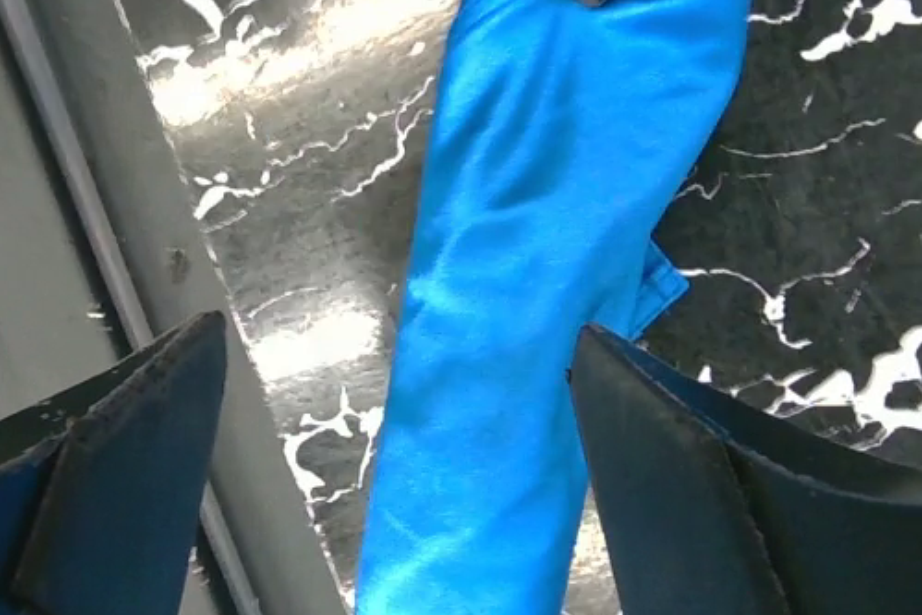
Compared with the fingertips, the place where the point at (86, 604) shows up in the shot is lower.
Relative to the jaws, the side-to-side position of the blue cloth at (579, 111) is 2 inches to the right.
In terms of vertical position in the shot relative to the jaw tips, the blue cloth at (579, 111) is further up.
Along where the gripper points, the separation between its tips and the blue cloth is 2 inches.
